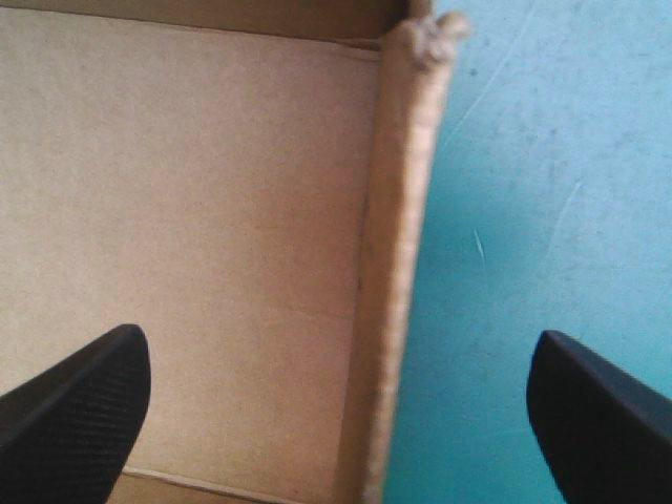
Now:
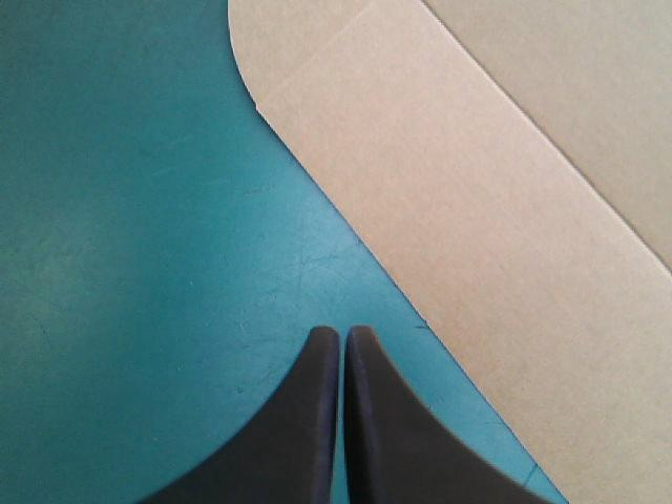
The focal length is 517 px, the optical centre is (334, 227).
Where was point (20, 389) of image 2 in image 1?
out of view
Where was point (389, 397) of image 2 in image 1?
on the gripper
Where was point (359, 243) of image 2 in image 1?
out of view
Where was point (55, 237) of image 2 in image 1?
out of view
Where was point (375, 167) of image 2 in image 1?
out of view
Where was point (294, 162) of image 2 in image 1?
out of view
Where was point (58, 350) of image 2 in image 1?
out of view
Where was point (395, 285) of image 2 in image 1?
out of view
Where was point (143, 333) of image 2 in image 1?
out of view
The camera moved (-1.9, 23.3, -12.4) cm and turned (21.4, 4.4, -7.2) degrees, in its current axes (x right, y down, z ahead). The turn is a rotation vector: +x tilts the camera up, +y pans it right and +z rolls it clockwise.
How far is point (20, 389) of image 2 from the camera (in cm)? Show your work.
Same point in image 1: out of view, so can't triangulate
Estimated depth: about 26.2 cm
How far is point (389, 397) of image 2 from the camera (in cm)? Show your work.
Same point in image 1: it moves with the camera, so can't triangulate
Estimated depth: about 8.8 cm
